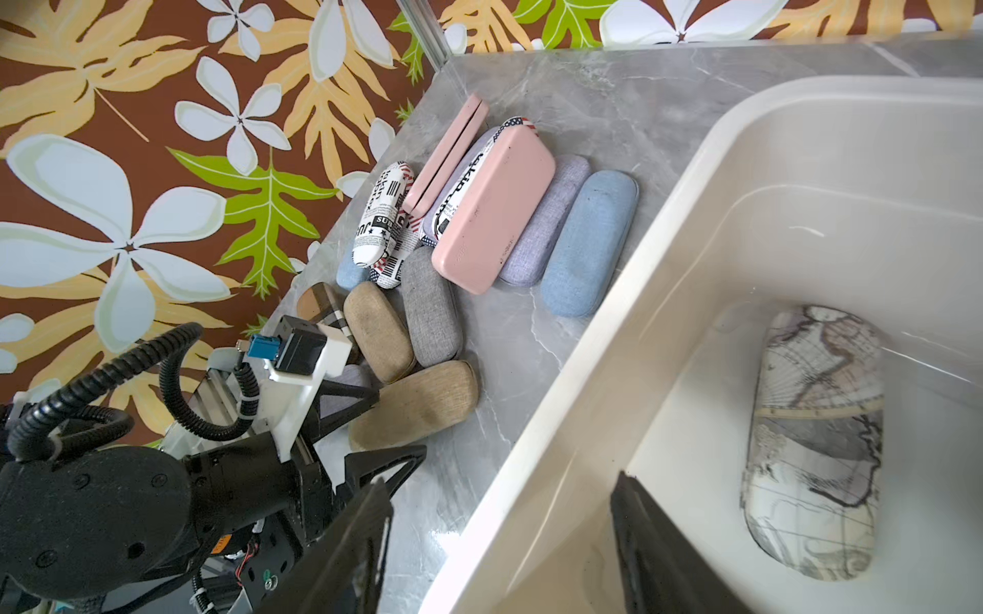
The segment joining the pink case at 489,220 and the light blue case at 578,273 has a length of 103 millimeters.
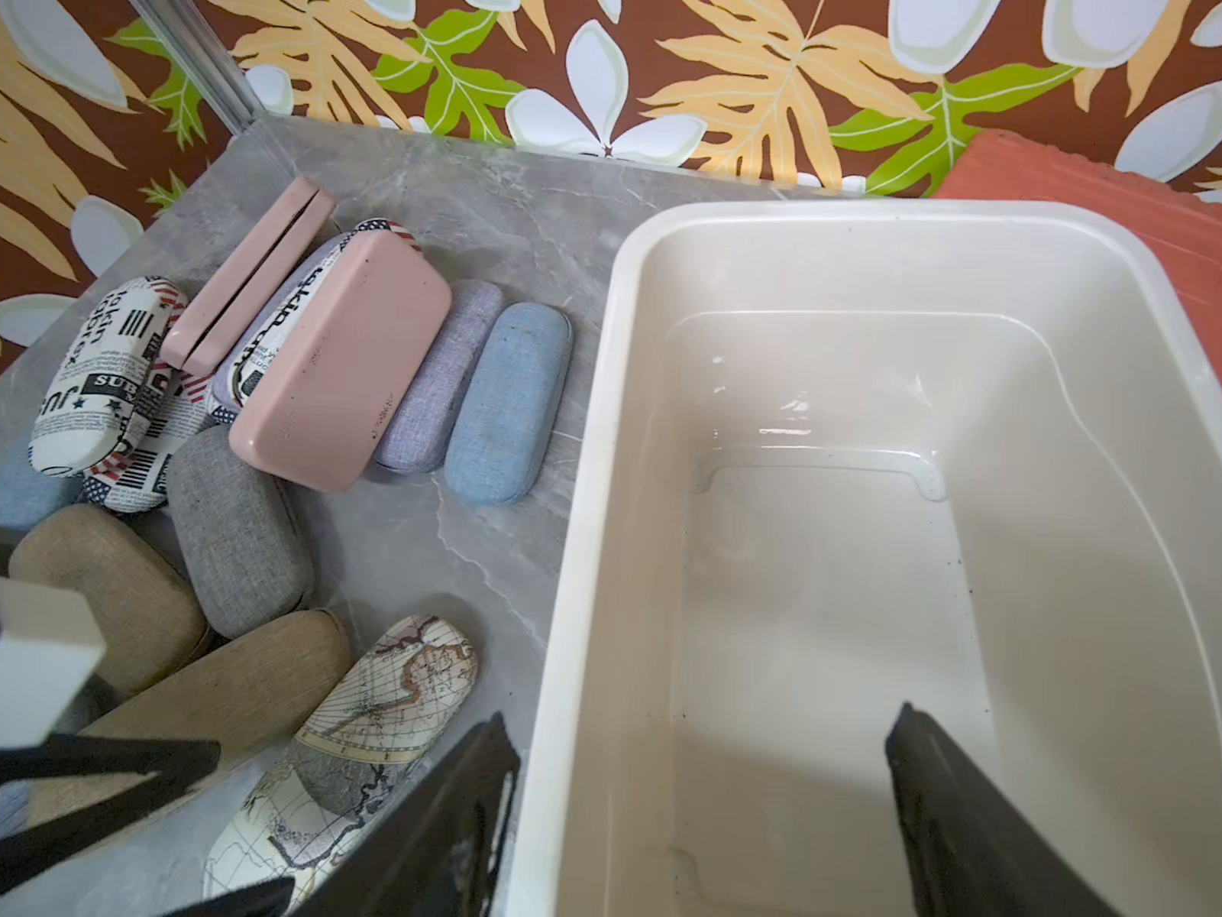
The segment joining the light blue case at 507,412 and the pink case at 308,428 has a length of 118 millimeters.
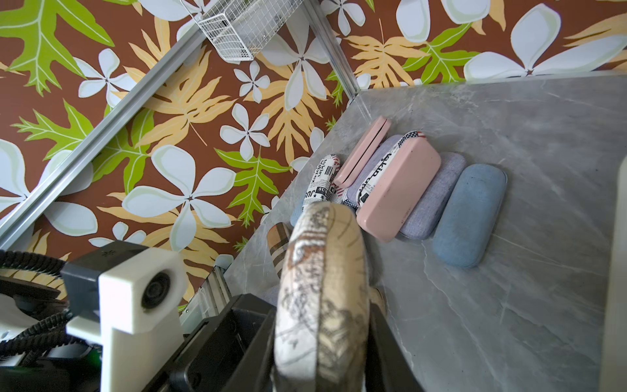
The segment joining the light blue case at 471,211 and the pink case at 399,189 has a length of 102 millimeters.
